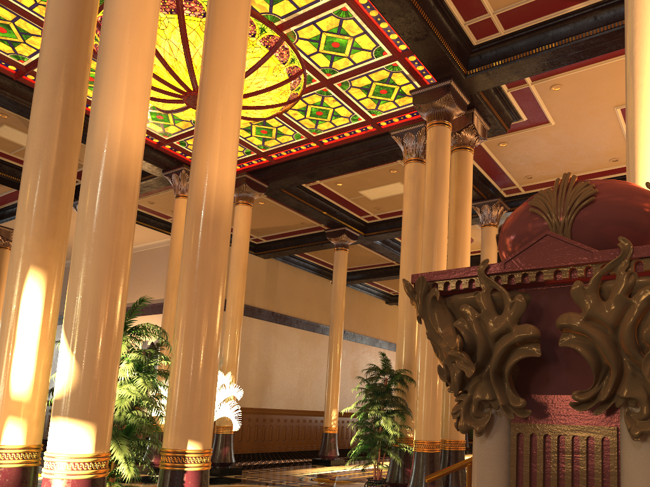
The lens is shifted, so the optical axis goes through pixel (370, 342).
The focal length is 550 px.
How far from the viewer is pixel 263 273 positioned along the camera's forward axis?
668 inches

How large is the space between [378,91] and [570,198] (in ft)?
27.8

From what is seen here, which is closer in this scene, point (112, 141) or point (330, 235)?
point (112, 141)

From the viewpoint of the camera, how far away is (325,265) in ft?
61.0

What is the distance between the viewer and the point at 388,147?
32.1ft

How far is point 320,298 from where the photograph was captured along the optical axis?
1932 centimetres

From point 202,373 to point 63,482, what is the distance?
1.15 meters

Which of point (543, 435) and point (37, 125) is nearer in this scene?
point (543, 435)

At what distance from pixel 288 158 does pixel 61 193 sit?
722 centimetres

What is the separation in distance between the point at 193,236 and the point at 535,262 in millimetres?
3775

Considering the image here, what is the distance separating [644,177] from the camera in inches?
98.0

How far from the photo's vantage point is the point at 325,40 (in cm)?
741

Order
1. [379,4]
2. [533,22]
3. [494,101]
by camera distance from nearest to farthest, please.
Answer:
[379,4] < [533,22] < [494,101]

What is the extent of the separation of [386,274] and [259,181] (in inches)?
312

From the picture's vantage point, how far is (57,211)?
4008mm

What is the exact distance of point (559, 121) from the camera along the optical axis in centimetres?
919

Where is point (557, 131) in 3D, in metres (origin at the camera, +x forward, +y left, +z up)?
(9.52, -3.20, 3.63)

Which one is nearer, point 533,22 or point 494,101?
point 533,22

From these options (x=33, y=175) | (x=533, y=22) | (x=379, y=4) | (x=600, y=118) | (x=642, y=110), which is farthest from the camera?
(x=600, y=118)

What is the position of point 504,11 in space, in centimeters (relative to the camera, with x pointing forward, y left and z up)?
(673, -160, 404)

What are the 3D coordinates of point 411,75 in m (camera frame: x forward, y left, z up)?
(8.00, -0.56, 3.87)

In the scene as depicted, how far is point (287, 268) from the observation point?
17930mm

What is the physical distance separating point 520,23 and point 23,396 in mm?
6882
